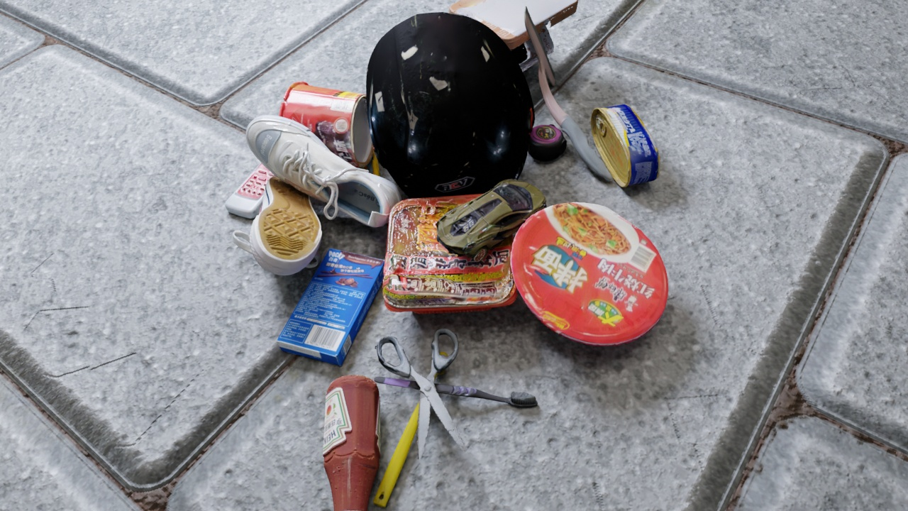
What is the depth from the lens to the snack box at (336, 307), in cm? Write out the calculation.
Edges: (358, 254), (307, 357)
Real size across the view ~ 14.9 cm
Apparent size = sqrt((358 - 307)**2 + (357 - 254)**2) = 115 px
Focal length ~ 650 px
Distance = focal length * real size / apparent size = 650 * 14.9 / 115 = 84.2 cm
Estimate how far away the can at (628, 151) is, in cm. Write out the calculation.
Edges: (606, 107), (643, 183)
Real size across the view ~ 12.4 cm
Apparent size = sqrt((643 - 606)**2 + (183 - 107)**2) = 85 px
Distance = focal length * real size / apparent size = 650 * 12.4 / 85 = 94.8 cm
